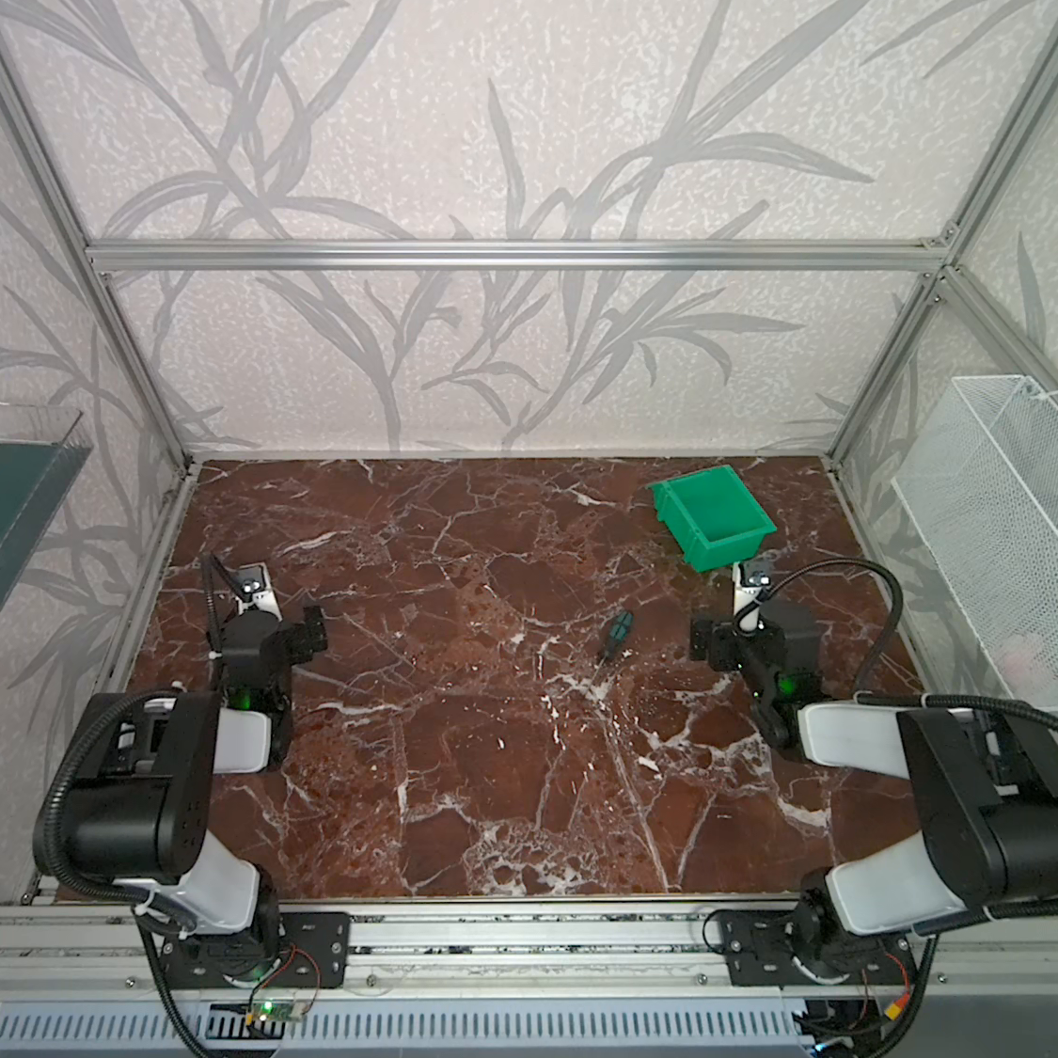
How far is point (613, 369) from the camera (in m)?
1.15
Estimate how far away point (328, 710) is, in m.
0.94
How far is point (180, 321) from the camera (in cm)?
106.0
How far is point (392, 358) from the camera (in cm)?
112.5
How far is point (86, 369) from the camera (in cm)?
100.3
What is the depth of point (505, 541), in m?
1.12
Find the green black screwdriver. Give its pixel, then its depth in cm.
(623, 626), 99.7 cm
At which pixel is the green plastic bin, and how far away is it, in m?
(711, 516), 1.052 m
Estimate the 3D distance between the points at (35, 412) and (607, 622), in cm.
82.1
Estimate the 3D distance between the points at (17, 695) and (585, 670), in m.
0.73
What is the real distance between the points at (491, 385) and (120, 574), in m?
0.67
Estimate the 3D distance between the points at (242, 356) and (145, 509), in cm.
31.3
